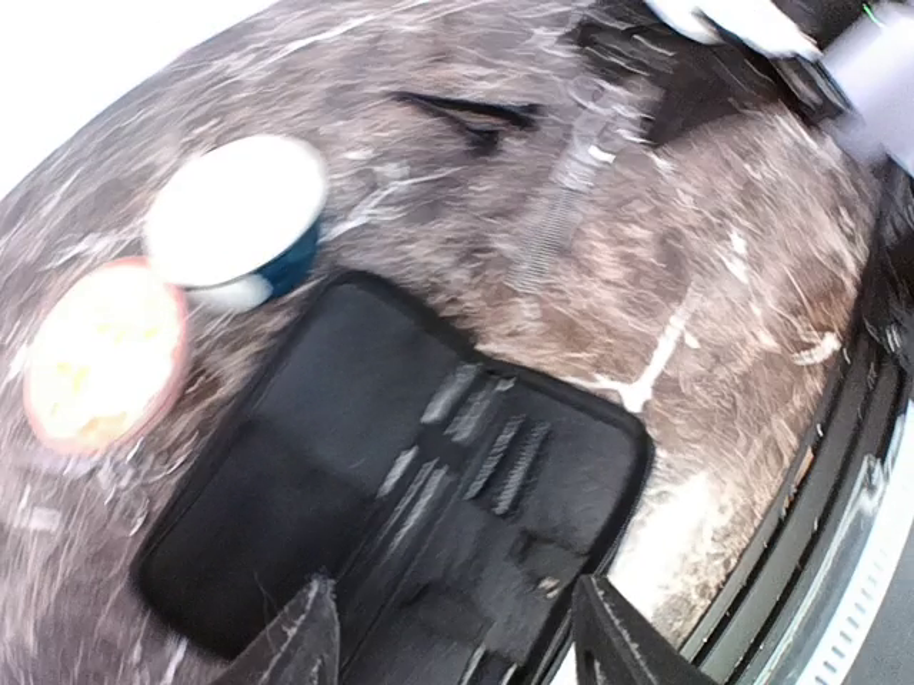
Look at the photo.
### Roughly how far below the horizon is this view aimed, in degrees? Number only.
65

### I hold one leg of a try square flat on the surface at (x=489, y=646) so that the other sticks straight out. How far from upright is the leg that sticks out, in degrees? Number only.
8

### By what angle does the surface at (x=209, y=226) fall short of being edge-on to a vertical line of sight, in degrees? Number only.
84

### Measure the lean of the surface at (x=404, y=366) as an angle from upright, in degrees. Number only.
63

